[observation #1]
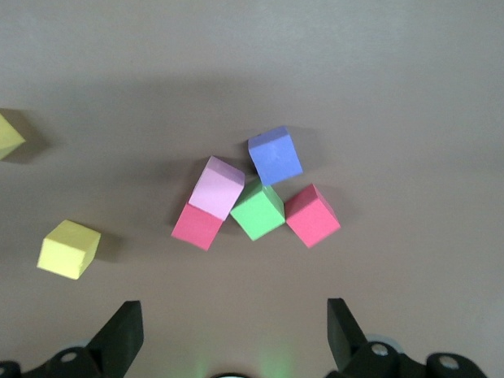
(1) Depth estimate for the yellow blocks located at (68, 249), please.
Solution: 0.487 m
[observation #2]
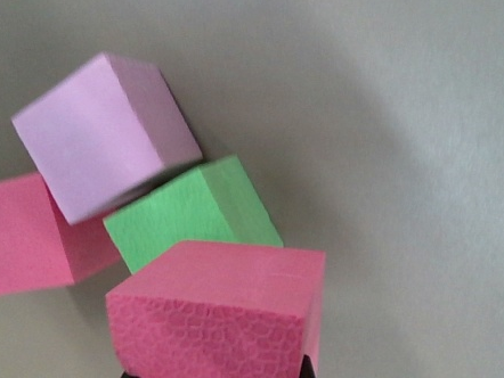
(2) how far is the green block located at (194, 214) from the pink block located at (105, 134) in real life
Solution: 0.056 m
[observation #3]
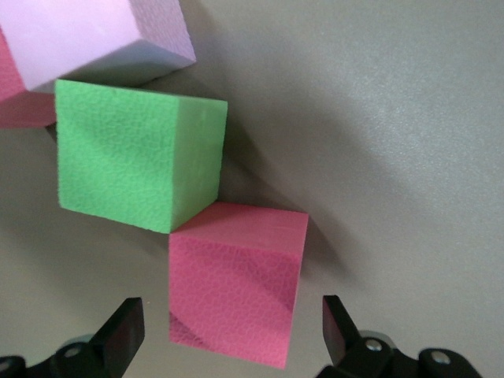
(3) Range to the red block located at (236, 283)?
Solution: 0.132 m
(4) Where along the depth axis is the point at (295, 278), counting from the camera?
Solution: 0.126 m
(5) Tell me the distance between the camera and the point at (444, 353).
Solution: 0.095 m
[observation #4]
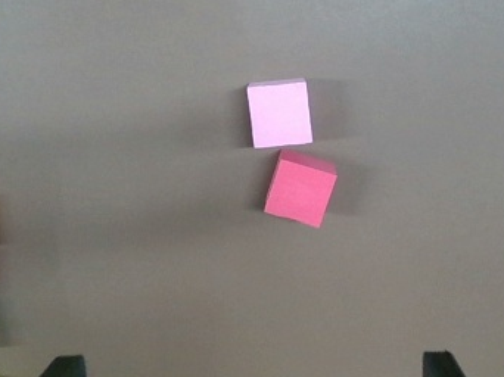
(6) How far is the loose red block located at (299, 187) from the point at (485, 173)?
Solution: 0.215 m
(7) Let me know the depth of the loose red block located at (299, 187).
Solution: 0.582 m
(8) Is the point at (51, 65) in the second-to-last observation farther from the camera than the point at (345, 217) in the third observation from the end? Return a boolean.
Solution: false
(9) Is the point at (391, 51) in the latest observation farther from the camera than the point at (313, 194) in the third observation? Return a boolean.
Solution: true
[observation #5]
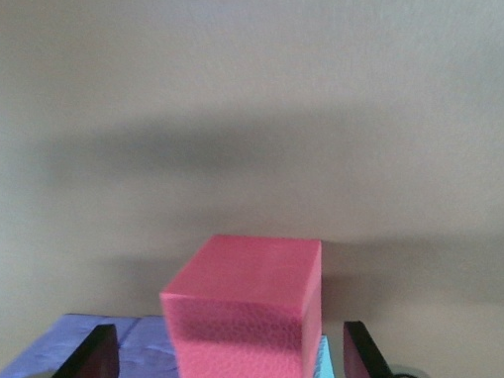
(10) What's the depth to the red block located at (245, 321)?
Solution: 0.150 m
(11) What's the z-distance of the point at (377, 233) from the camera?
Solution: 0.185 m
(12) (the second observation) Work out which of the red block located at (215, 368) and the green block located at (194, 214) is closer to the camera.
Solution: the red block
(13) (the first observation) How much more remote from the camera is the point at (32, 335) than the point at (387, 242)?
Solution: 0.093 m
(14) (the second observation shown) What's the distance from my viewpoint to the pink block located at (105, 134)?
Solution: 0.207 m
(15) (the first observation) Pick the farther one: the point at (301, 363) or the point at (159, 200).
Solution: the point at (301, 363)
